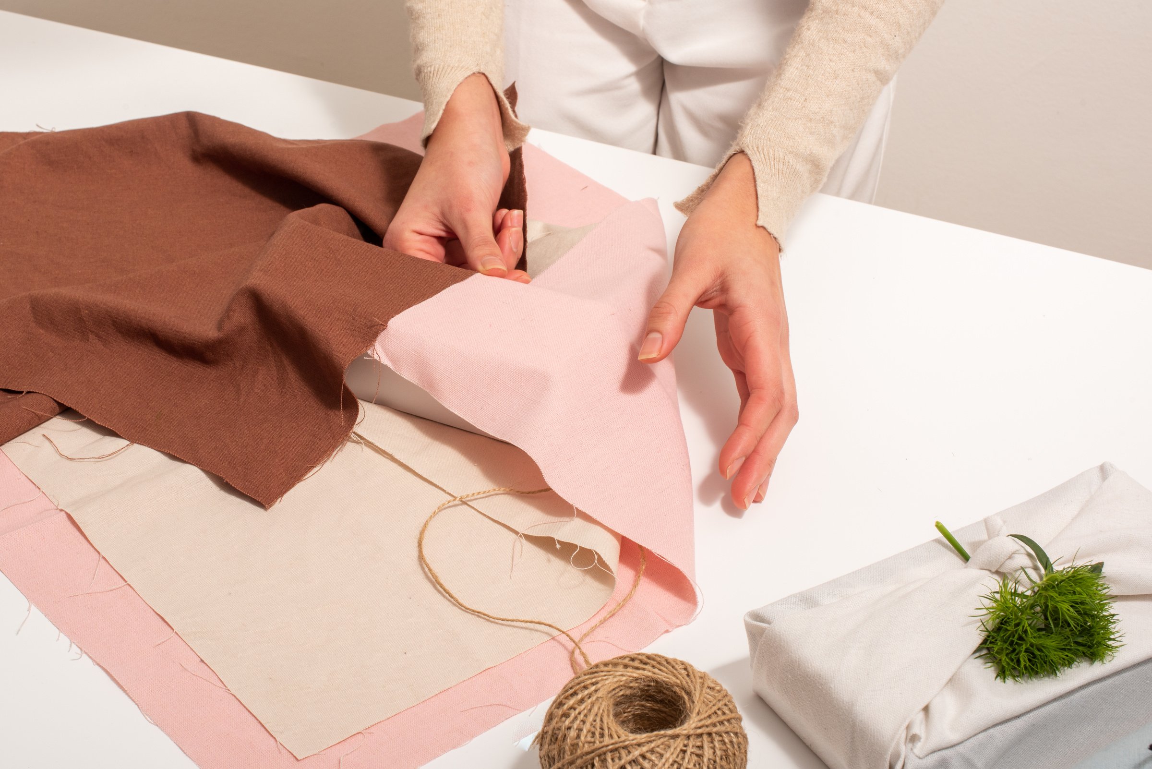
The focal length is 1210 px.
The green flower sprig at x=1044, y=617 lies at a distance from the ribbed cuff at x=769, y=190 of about 0.349 m.
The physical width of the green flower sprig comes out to 0.060 m.
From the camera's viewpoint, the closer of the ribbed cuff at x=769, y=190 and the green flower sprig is the green flower sprig.
